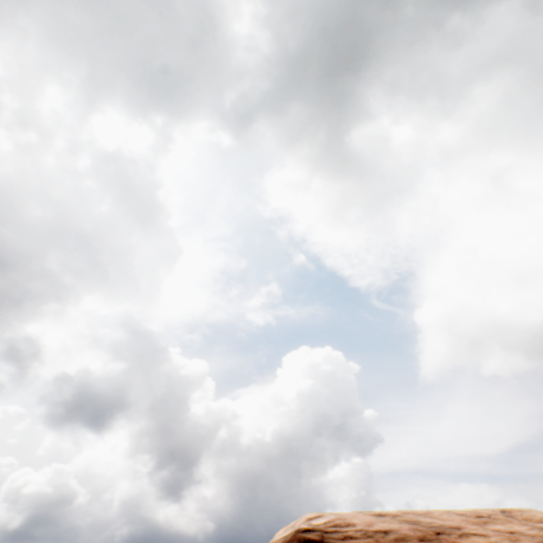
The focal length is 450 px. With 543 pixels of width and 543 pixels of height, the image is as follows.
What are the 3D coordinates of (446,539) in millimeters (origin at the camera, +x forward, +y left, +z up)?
(8778, -3707, -5891)

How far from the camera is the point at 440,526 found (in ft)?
32.0

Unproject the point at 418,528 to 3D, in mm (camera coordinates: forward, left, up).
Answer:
(9196, -3256, -5910)

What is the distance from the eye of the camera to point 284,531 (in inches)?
359

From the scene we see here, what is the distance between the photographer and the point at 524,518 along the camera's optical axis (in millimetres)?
11775

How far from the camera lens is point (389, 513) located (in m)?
11.1

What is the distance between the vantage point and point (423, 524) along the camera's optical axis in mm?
9845

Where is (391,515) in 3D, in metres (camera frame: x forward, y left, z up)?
(10.62, -3.07, -6.49)

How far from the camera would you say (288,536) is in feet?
27.3

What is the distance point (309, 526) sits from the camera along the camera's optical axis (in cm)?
870

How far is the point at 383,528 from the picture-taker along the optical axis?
8.98 meters

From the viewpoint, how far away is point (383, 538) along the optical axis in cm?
850
